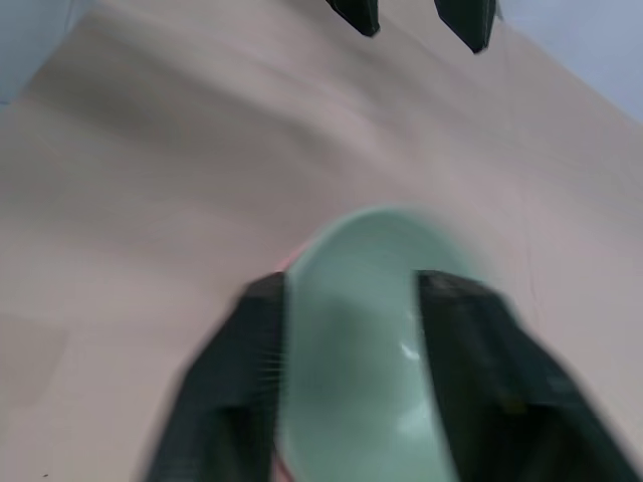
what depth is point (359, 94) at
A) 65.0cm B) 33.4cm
B
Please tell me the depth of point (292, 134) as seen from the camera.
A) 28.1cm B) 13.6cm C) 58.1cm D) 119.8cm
A
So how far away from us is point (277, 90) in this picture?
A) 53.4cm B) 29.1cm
B
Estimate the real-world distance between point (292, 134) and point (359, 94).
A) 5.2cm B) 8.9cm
B
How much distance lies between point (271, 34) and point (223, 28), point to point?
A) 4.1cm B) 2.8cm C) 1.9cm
A
